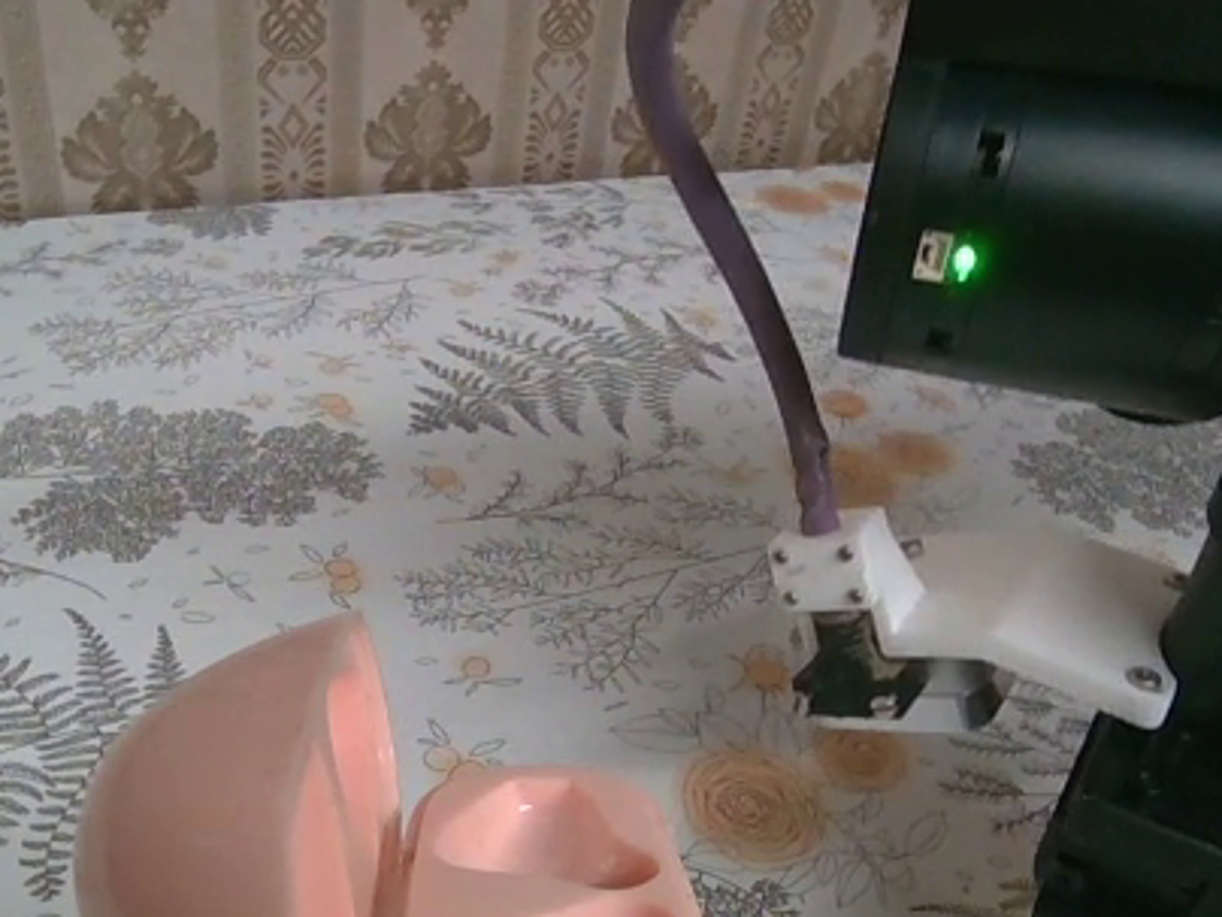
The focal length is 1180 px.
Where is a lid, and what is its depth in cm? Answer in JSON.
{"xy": [240, 815], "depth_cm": 6.5}
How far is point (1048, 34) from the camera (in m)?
0.16
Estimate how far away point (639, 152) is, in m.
0.65
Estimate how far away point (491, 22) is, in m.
0.57
